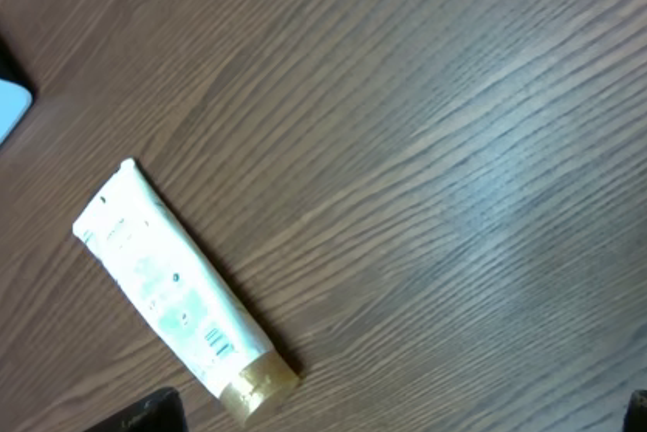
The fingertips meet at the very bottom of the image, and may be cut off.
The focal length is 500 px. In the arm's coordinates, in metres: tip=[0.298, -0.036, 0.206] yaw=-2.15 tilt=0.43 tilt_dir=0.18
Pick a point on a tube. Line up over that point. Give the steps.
Tube: at (129, 228)
Spot straight below the gripper: (511, 249)
Error right in the image ≈ -0.272 m
Error up in the image ≈ 0.004 m
Image right, in the arm's axes = (cos(yaw), sin(yaw)) = (cos(-2.15), sin(-2.15)) = (-0.547, -0.837)
Image up, in the arm's axes = (-sin(yaw), cos(yaw)) = (0.837, -0.547)
Move = error right × image right + error up × image up = -0.272 × (-0.547, -0.837) + 0.004 × (0.837, -0.547) = (0.152, 0.225) m
Target = tip + move = (0.298, -0.036) + (0.152, 0.225) = (0.450, 0.189) m
Length of the move = √(0.152² + 0.225²) = 0.272 m
Lined up to begin with (within 0.02 m)? 0.272 ≥ 0.02, so no
